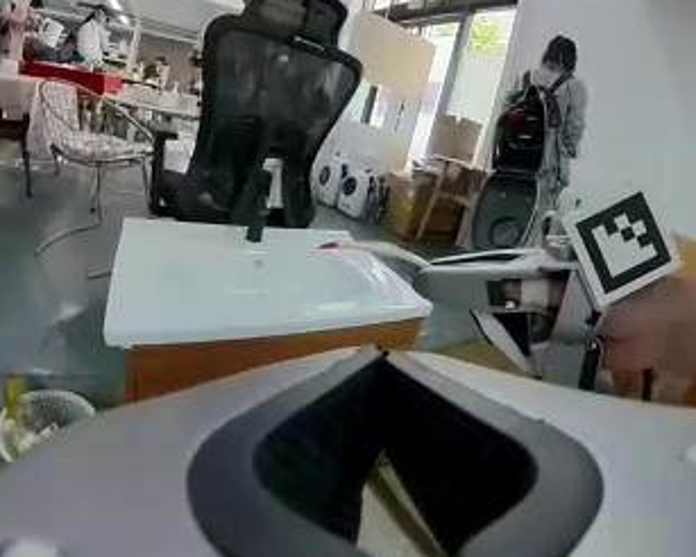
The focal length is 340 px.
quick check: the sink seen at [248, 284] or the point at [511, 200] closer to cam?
sink seen at [248, 284]
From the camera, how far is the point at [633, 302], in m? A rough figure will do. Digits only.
0.19
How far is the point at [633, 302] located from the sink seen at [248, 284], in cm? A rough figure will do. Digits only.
61
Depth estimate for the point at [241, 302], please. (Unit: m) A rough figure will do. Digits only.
0.61
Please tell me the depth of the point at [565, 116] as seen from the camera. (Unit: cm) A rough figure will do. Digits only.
134
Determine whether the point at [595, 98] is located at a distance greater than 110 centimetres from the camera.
yes
